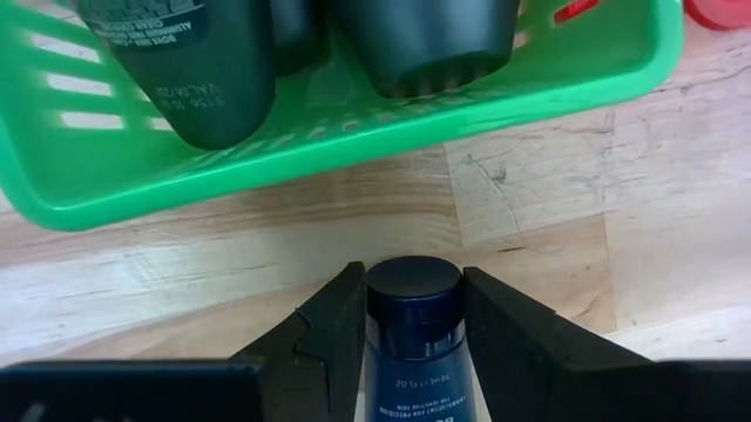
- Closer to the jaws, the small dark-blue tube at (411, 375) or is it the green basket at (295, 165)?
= small dark-blue tube
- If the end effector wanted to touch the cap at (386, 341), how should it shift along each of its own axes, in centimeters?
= left: 0.8 / down: 1.3 / back: 1.1
